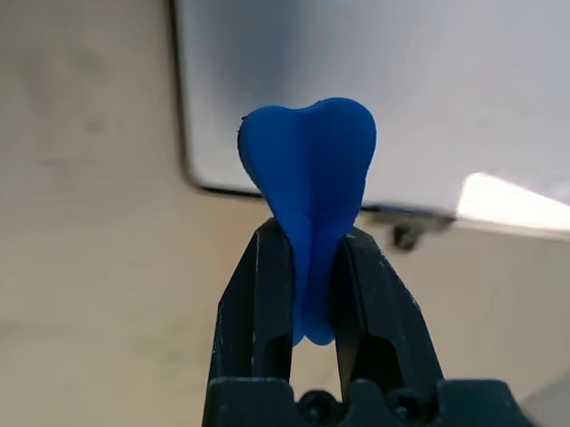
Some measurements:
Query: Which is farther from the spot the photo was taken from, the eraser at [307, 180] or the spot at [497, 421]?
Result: The eraser at [307, 180].
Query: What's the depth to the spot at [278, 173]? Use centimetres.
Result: 10.0 cm.
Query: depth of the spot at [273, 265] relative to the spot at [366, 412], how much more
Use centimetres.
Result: 3.0 cm.
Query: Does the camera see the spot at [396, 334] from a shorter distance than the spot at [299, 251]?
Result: Yes.
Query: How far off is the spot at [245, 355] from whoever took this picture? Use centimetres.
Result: 7.6 cm.
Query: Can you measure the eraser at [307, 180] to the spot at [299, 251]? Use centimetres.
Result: 1.9 cm.
